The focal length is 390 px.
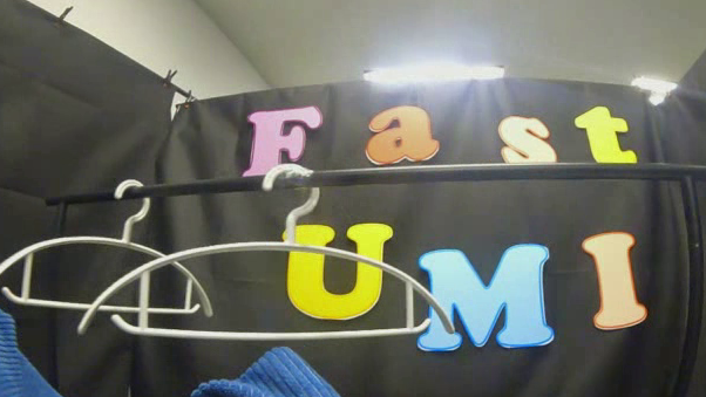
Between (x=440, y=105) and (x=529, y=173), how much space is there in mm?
930

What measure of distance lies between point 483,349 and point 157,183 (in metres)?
1.21

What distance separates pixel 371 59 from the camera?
9.173ft

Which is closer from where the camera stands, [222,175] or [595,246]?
[595,246]

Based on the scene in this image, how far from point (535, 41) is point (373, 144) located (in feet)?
7.00

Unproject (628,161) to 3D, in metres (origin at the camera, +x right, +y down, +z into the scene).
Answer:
(0.861, -0.157, 0.943)

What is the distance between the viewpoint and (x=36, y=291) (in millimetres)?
681

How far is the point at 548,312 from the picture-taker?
81.7cm

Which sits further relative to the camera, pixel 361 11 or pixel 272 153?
pixel 361 11

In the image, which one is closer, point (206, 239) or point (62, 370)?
point (62, 370)

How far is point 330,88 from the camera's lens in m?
1.30

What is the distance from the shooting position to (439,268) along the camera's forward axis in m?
0.95

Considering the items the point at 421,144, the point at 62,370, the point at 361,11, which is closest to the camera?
the point at 62,370

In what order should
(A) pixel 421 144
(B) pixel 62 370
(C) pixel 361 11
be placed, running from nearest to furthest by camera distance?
(B) pixel 62 370 → (A) pixel 421 144 → (C) pixel 361 11

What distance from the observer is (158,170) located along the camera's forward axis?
1248mm

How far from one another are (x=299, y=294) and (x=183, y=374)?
1.457 ft

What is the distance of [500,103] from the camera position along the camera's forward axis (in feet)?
3.77

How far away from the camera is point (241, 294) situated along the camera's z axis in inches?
39.92

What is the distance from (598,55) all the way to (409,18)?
1542 mm

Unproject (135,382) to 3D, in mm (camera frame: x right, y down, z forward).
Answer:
(-673, 637, 892)

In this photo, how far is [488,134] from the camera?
1.10 metres

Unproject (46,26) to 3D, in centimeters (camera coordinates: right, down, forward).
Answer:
(-98.2, -69.4, 79.9)

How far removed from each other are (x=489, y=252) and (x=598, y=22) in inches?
94.83
